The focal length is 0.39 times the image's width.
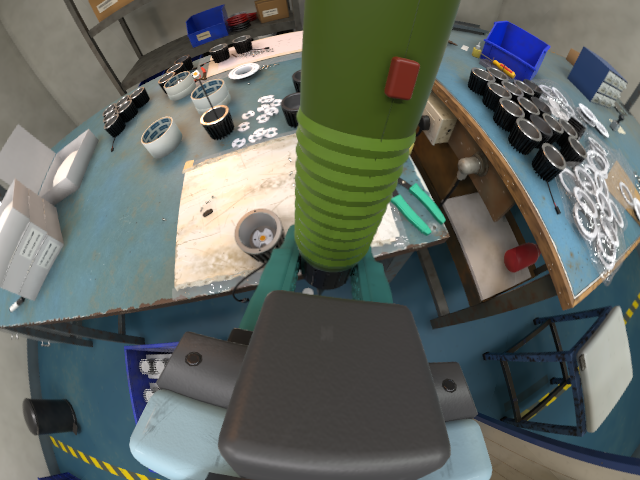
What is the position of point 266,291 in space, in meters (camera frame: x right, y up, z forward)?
(-0.022, -0.021, 0.097)

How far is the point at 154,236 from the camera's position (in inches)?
14.18

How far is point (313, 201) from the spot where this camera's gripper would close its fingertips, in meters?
0.09

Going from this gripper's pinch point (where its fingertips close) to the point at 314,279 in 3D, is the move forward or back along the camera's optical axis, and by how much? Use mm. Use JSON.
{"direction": "back", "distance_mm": 41}

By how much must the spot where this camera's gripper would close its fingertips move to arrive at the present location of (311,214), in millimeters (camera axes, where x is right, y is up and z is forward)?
(-8, 9, -79)

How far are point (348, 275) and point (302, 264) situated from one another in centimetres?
2.5

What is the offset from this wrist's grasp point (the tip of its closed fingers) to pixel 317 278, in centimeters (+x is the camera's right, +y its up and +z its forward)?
(-0.7, -2.0, -4.2)

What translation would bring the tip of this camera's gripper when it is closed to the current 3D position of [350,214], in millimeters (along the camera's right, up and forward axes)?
(5, 8, -86)

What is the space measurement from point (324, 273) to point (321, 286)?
1.4cm

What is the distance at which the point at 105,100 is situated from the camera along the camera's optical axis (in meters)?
1.73

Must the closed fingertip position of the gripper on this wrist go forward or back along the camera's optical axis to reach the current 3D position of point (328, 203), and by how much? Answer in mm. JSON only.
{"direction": "back", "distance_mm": 87}

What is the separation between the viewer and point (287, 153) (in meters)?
0.40

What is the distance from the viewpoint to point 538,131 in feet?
1.00

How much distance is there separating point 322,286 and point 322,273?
0.042ft

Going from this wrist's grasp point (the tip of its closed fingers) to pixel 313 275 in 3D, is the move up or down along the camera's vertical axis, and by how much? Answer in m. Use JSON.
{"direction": "down", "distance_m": 0.018}

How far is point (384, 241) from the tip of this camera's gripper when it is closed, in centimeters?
17.4

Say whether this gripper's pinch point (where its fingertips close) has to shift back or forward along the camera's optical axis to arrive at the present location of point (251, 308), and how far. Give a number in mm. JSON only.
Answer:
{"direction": "back", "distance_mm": 81}

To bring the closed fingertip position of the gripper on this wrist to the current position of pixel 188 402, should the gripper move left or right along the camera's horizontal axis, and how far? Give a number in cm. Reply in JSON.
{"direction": "left", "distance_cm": 3.4}

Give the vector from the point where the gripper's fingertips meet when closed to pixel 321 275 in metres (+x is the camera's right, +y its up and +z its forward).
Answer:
(-0.005, -0.018, -0.046)

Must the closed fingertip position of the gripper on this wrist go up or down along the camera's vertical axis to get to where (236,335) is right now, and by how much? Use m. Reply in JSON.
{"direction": "down", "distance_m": 0.030}
